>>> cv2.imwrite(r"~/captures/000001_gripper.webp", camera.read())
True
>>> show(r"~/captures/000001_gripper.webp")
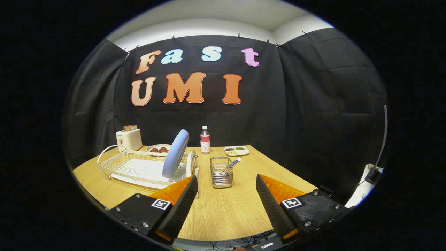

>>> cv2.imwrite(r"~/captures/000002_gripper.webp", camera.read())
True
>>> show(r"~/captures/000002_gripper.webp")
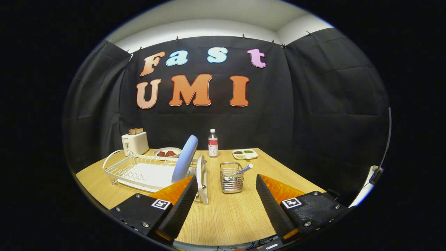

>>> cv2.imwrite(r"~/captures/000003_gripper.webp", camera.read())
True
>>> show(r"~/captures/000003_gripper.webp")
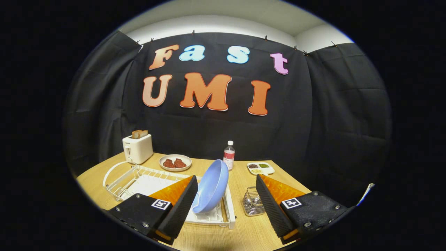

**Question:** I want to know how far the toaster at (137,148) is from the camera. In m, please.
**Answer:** 0.483 m

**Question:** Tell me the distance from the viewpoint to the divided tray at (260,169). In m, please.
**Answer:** 0.605 m

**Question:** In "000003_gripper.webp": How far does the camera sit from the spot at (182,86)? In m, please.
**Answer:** 0.748 m

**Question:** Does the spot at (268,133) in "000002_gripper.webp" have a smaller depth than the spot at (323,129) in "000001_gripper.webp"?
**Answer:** no

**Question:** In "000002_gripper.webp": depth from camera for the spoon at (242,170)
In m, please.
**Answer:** 0.300 m

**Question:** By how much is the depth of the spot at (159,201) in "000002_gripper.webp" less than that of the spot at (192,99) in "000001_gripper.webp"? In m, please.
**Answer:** 0.779 m

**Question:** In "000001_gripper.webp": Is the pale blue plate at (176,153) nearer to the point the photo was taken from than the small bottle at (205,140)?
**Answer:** yes

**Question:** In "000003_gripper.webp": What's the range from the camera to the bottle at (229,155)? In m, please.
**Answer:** 0.575 m

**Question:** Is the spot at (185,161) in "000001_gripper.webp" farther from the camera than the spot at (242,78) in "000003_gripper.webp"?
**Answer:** no

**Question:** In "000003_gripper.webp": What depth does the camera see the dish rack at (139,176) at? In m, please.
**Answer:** 0.366 m

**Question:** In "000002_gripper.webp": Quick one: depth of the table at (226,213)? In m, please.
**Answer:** 0.222 m

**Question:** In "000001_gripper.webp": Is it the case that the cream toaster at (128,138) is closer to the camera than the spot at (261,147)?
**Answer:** yes

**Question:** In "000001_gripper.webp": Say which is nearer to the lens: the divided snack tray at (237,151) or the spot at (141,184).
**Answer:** the spot at (141,184)

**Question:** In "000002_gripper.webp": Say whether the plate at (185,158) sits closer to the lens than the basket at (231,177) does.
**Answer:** yes

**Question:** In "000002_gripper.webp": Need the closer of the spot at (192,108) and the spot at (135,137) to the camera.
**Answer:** the spot at (135,137)

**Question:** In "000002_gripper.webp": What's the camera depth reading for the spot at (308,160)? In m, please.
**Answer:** 0.721 m

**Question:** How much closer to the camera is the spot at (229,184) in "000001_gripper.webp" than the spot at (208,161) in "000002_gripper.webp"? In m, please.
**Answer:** 0.281 m

